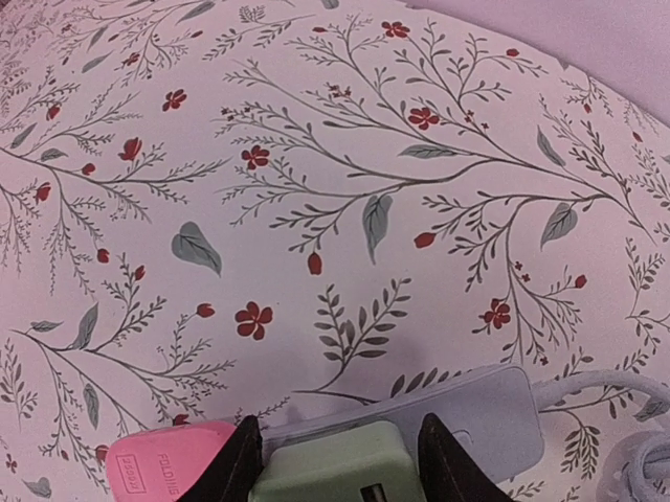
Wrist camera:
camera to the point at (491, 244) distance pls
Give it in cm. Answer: ~15.6 cm
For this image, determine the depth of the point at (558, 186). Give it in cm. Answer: ~16.4 cm
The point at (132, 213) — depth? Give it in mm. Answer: ~169 mm
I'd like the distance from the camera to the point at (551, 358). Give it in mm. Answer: ~140 mm
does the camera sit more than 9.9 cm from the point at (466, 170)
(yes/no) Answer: Yes
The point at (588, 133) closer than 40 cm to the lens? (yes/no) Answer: Yes
